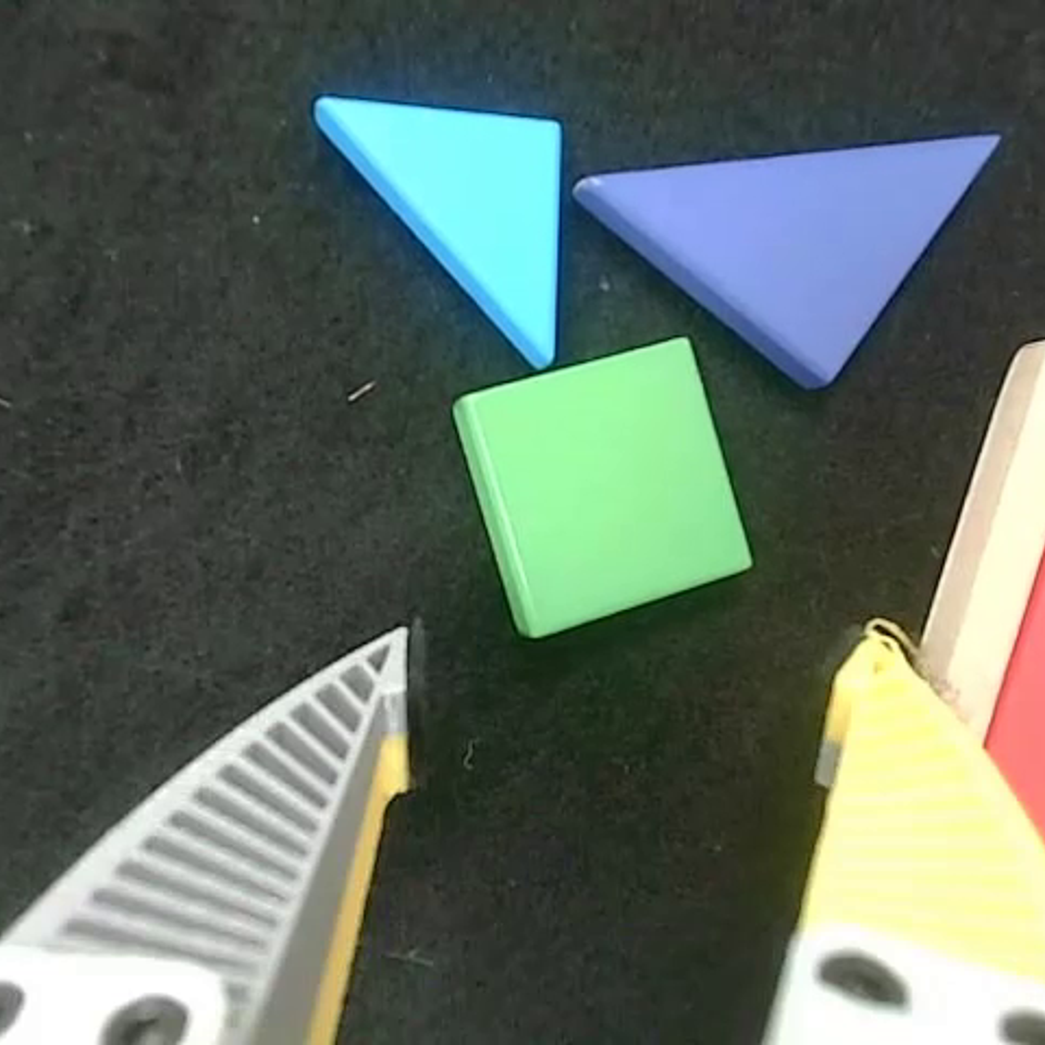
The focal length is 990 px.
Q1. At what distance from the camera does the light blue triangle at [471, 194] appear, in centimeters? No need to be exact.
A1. around 14 centimeters

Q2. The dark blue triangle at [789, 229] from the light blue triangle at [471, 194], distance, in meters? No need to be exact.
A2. around 0.05 meters

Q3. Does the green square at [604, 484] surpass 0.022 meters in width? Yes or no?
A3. yes

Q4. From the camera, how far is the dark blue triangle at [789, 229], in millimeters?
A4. around 144 millimeters

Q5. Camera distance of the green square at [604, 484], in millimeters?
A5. around 139 millimeters

